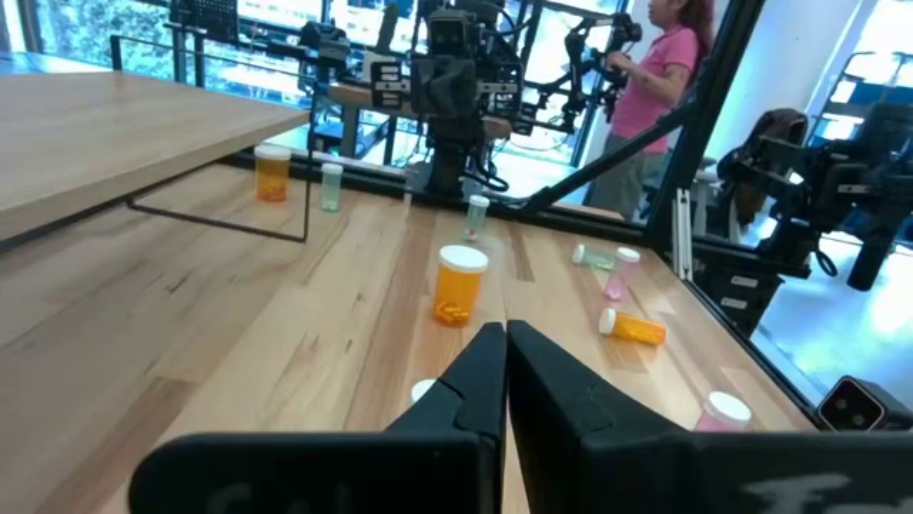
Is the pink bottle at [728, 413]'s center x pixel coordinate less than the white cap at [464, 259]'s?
no
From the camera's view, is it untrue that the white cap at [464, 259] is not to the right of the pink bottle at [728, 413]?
no
